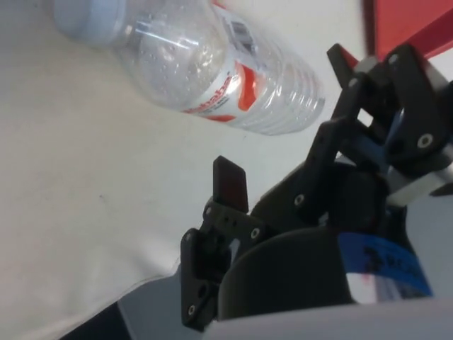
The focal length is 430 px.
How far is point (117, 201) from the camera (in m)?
0.451
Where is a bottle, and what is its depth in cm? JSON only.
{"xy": [202, 63], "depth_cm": 23.2}
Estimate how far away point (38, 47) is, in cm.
24.6
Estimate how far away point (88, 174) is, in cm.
38.0
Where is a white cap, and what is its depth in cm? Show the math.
Pixel: (95, 23)
Endpoints: (55, 23), (125, 23)
Size in pixels = 125 − 55 = 70 px
Actual size ≈ 3.2 cm
Distance = focal length × actual size ÷ size in pixels = 430 × 3.2 ÷ 70 = 19.7 cm
